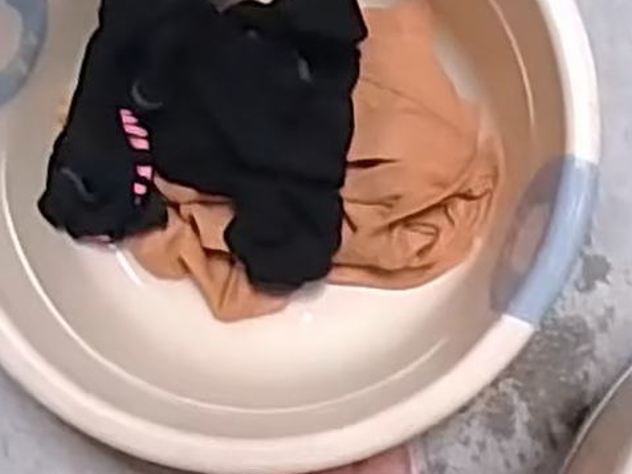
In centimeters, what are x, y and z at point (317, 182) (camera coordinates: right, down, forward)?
(0.1, -2.8, 53.5)

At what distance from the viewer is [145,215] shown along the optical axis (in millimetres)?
579

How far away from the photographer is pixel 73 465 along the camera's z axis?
0.593 meters

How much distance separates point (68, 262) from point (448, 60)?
236 millimetres

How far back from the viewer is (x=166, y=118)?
539 millimetres

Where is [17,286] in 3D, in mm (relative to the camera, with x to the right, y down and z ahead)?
(-145, 25, 517)

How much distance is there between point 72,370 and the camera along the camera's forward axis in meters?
0.495

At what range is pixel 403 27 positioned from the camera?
580 mm

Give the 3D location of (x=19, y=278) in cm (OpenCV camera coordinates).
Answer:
(-14.6, 2.1, 52.2)

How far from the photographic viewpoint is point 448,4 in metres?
0.561

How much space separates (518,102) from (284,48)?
0.125m

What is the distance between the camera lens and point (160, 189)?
0.573m

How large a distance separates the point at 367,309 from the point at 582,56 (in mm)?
193

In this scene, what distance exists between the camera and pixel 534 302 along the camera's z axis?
1.554 feet

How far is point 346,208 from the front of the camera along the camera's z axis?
566 millimetres
